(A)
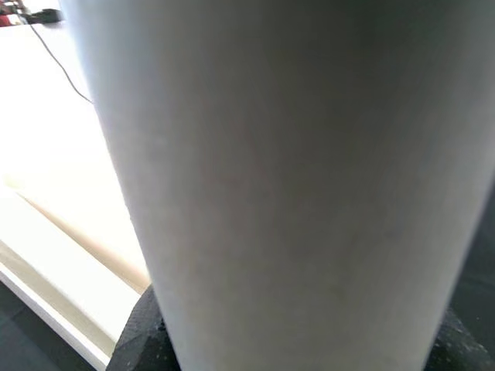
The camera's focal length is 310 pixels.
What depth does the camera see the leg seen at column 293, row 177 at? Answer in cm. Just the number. 4.2
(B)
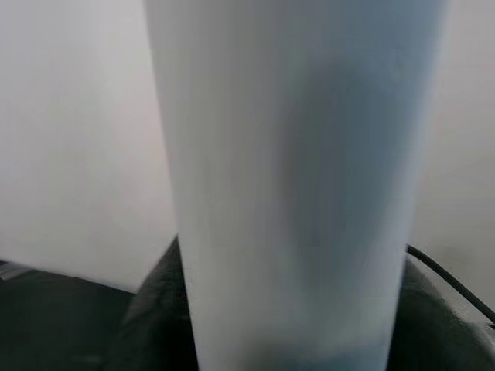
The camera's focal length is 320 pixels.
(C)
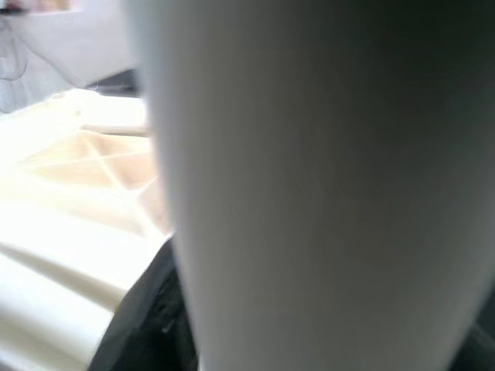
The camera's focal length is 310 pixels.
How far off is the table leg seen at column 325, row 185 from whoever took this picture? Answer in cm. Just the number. 5.4
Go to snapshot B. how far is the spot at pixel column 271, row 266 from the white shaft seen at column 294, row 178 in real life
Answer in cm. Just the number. 1.9
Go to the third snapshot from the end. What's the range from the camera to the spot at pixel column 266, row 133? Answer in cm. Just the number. 4.0
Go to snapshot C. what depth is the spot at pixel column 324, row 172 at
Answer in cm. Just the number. 5.4
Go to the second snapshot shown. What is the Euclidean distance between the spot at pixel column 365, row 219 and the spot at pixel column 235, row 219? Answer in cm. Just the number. 2.6
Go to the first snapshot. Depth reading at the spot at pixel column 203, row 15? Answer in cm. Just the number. 3.6
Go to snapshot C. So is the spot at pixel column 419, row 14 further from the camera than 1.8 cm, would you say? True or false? True
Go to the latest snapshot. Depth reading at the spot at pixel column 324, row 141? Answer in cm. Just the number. 5.2
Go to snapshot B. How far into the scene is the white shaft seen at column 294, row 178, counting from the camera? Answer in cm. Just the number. 5.7
